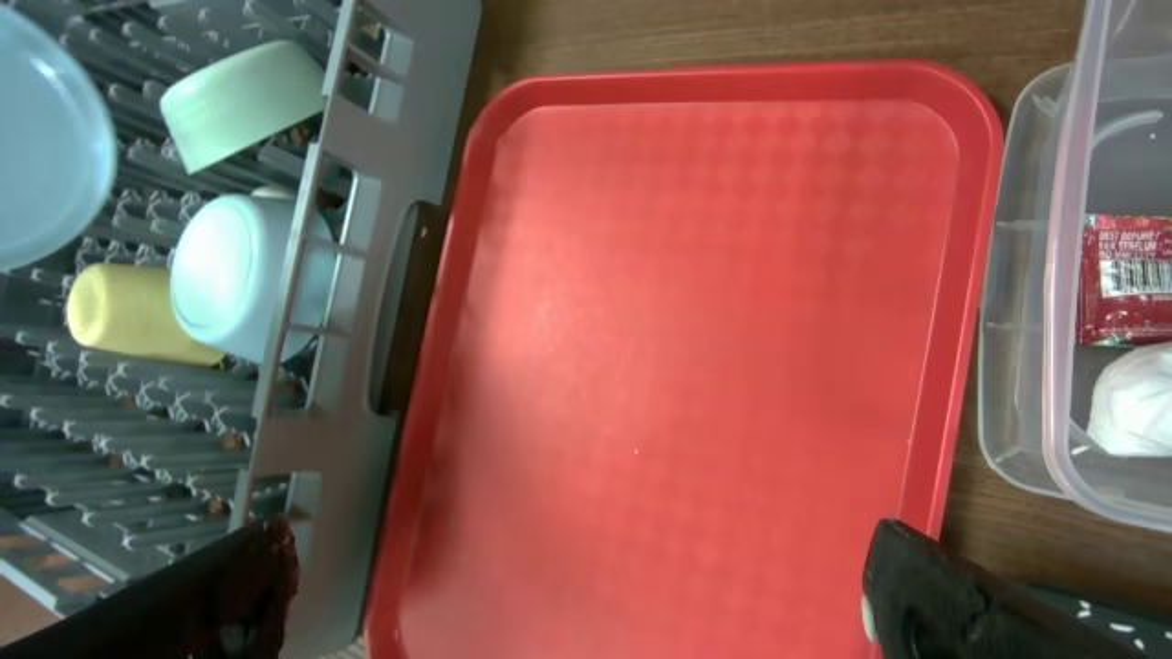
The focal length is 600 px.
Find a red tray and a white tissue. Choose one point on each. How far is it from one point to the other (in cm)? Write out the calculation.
Red tray: at (685, 405), depth ~ 32.1 cm
White tissue: at (1128, 429), depth ~ 21.7 cm
Difference in the image plane ~ 14.5 cm
Depth difference = 32.1 - 21.7 = 10.4 cm
Straight-line distance = sqrt(difference in the image plane**2 + depth difference**2) = sqrt(14.5**2 + 10.4**2) = 17.8 cm
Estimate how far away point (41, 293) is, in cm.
53.6
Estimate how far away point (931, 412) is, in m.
0.268
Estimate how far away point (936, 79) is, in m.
0.282
